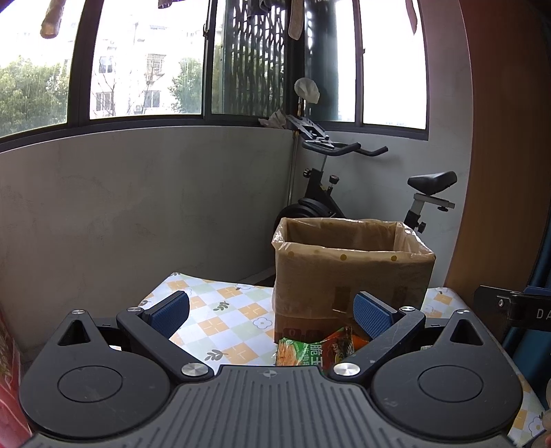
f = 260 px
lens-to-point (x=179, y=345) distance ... 494 millimetres
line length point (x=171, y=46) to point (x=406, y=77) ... 1378 millimetres
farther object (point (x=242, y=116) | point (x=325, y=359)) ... point (x=242, y=116)
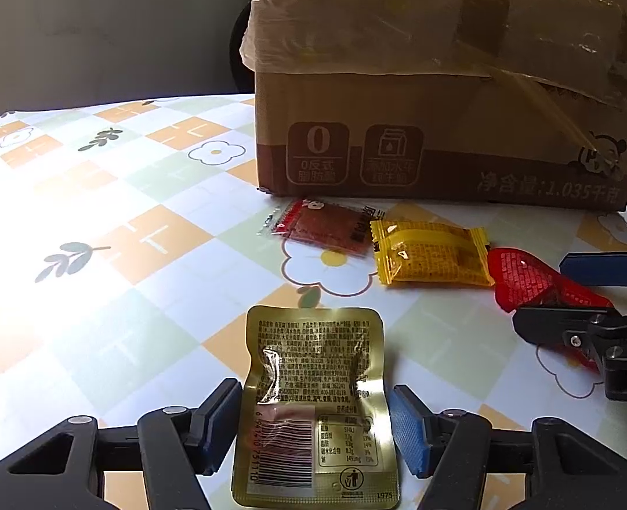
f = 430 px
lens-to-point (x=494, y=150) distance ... 248 millimetres
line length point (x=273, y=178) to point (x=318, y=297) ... 87 millimetres
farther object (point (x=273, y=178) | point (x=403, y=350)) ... point (x=273, y=178)
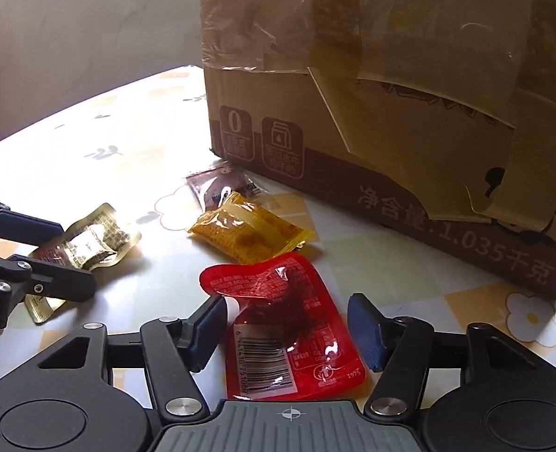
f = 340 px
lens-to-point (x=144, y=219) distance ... 237 millimetres
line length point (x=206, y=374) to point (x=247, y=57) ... 195 millimetres
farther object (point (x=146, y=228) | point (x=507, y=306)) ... point (x=146, y=228)
